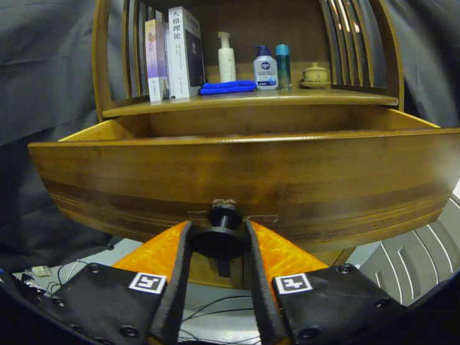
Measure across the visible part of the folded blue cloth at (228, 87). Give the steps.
Physical span: about 13.4 cm
Edge pixels: (199, 90), (256, 85)
Span in pixels = sqrt((256 - 199)^2 + (90 - 85)^2) = 57 px
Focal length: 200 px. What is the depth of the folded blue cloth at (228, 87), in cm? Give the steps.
Distance = focal length * physical span / span in pixels = 200 * 13.4 / 57 = 47.0 cm
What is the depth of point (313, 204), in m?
0.143
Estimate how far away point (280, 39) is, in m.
0.526
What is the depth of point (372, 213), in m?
0.140
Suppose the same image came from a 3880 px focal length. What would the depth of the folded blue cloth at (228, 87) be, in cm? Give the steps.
Distance = focal length * physical span / span in pixels = 3880 * 13.4 / 57 = 912.1 cm
